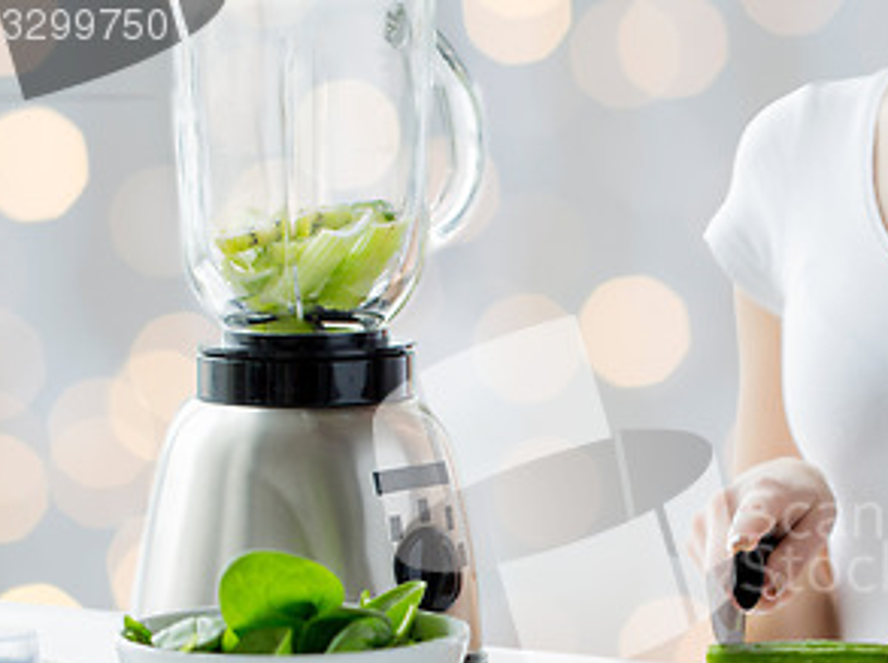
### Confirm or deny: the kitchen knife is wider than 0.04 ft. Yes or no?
Yes

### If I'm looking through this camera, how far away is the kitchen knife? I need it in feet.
Depth: 4.9 ft.

